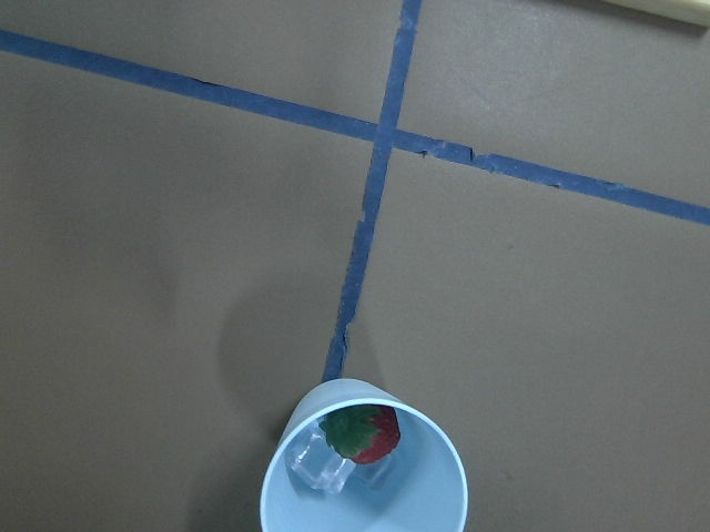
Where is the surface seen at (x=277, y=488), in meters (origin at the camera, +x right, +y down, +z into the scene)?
(-0.032, 0.090, 0.211)

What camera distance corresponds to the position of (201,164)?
0.860ft

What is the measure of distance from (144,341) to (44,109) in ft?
0.411

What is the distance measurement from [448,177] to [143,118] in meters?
0.160

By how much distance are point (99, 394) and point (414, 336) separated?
162mm

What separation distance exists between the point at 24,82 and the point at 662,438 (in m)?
0.387

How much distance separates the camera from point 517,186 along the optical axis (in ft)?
0.920

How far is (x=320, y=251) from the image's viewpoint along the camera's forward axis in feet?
0.883

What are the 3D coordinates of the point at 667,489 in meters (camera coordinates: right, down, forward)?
(0.177, 0.125, 0.291)

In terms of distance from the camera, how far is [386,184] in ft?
0.895

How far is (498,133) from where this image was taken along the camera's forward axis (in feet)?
0.916

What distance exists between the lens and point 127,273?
0.259m

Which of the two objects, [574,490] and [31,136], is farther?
[574,490]

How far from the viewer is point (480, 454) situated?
279mm

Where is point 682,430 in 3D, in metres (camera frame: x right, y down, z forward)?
(0.186, 0.092, 0.292)

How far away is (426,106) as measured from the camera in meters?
0.275

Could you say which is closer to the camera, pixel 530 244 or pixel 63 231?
pixel 63 231

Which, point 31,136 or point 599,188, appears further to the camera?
point 599,188

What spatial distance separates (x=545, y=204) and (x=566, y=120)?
0.048m

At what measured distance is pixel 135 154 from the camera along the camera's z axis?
0.849 ft

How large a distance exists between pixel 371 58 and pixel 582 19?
12.1 cm
